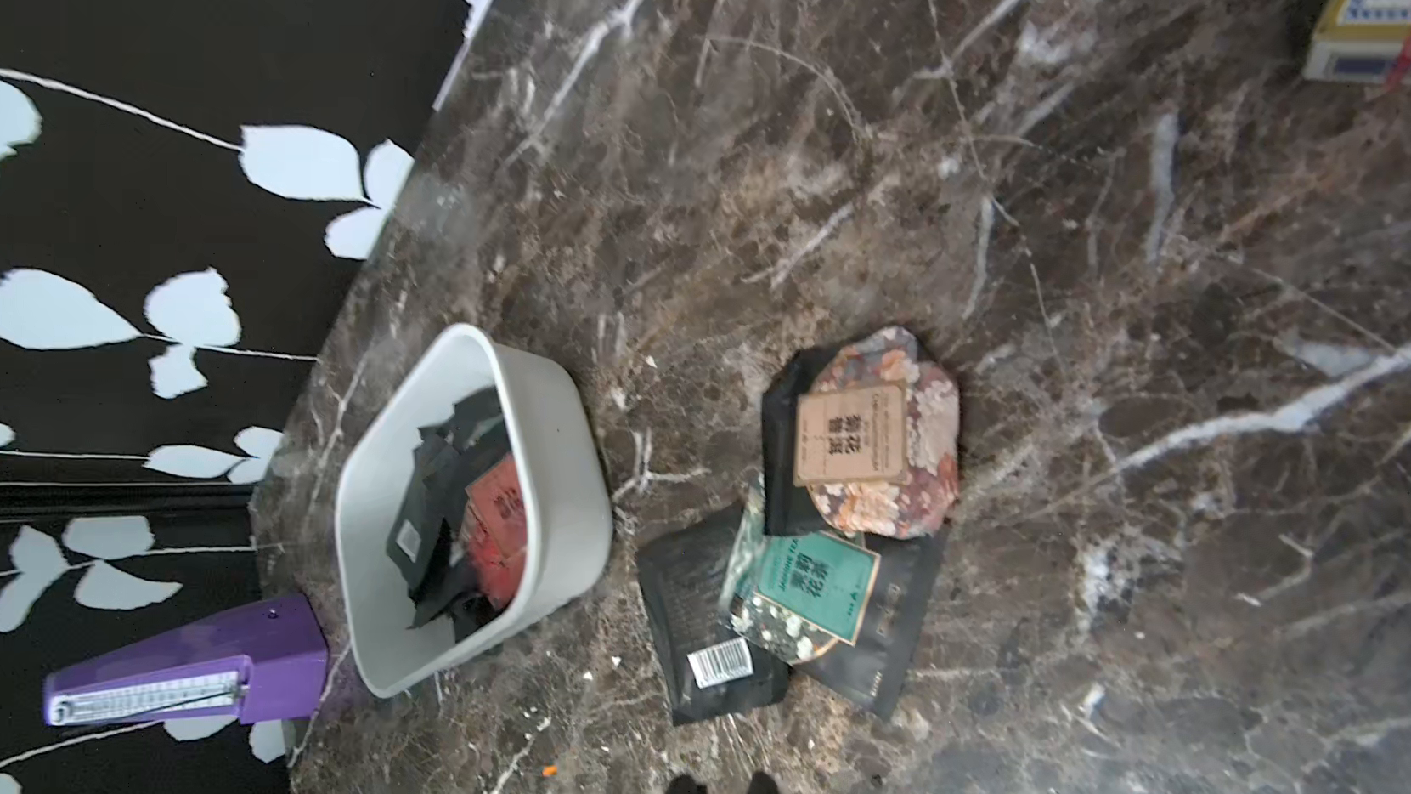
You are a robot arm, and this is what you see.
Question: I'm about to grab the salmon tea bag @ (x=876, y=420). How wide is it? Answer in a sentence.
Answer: For the salmon tea bag @ (x=876, y=420), the width is 2.6 inches.

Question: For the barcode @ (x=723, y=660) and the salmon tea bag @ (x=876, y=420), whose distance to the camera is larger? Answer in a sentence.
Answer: Between the barcode @ (x=723, y=660) and the salmon tea bag @ (x=876, y=420), the more distant from the lens is the barcode.

